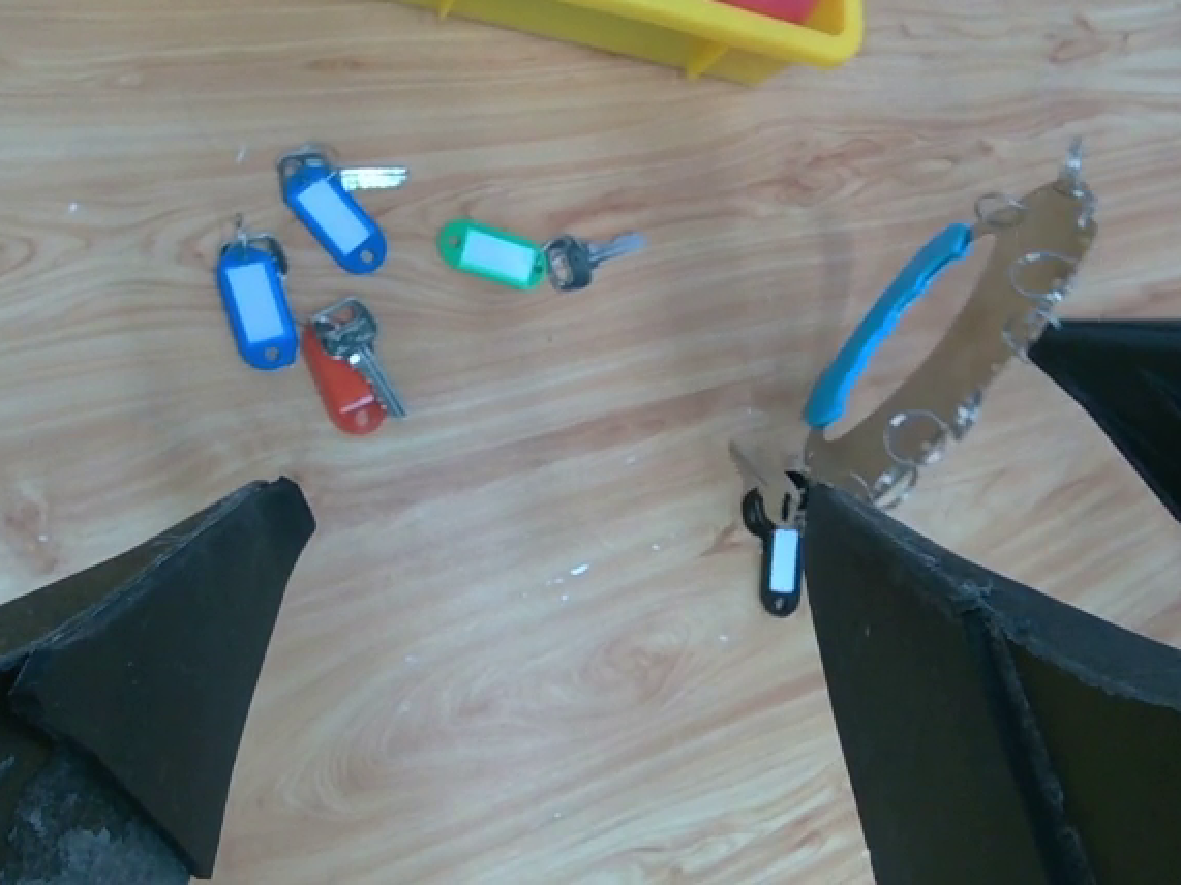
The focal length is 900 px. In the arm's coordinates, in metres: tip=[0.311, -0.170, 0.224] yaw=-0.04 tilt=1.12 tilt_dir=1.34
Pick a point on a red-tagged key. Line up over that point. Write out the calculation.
Red-tagged key: pixel (356, 410)
Where the gripper would land: (333, 538)
Offset right in the image ≈ 0.005 m
Offset up in the image ≈ 0.050 m
Image right, in the arm's axes = (cos(yaw), sin(yaw)) = (cos(-0.04), sin(-0.04)) = (0.999, -0.040)
Image up, in the arm's axes = (-sin(yaw), cos(yaw)) = (0.040, 0.999)
Move = offset right × image right + offset up × image up = 0.005 × (0.999, -0.040) + 0.050 × (0.040, 0.999) = (0.007, 0.050) m
New position = tip + move = (0.311, -0.170) + (0.007, 0.050) = (0.318, -0.120) m
Distance to move = √(0.007² + 0.050²) = 0.050 m
Lined up to begin with (within 0.02 m)? 0.050 ≥ 0.02, so no
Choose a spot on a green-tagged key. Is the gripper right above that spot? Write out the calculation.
Green-tagged key: pixel (495, 255)
Where the gripper would land: (333, 538)
Offset right in the image ≈ 0.059 m
Offset up in the image ≈ 0.121 m
Image right, in the arm's axes = (cos(yaw), sin(yaw)) = (cos(-0.04), sin(-0.04)) = (0.999, -0.040)
Image up, in the arm's axes = (-sin(yaw), cos(yaw)) = (0.040, 0.999)
Move = offset right × image right + offset up × image up = 0.059 × (0.999, -0.040) + 0.121 × (0.040, 0.999) = (0.064, 0.119) m
New position = tip + move = (0.311, -0.170) + (0.064, 0.119) = (0.375, -0.051) m
Distance to move = √(0.064² + 0.119²) = 0.135 m
Lined up (within 0.02 m)? 0.135 ≥ 0.02, so no
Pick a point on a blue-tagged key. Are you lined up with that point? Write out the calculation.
Blue-tagged key: pixel (253, 259)
Where the gripper would land: (333, 538)
Offset right in the image ≈ -0.038 m
Offset up in the image ≈ 0.105 m
Image right, in the arm's axes = (cos(yaw), sin(yaw)) = (cos(-0.04), sin(-0.04)) = (0.999, -0.040)
Image up, in the arm's axes = (-sin(yaw), cos(yaw)) = (0.040, 0.999)
Move = offset right × image right + offset up × image up = -0.038 × (0.999, -0.040) + 0.105 × (0.040, 0.999) = (-0.034, 0.106) m
New position = tip + move = (0.311, -0.170) + (-0.034, 0.106) = (0.277, -0.064) m
Distance to move = √((-0.034)² + 0.106²) = 0.111 m
Lined up (within 0.02 m)? 0.111 ≥ 0.02, so no
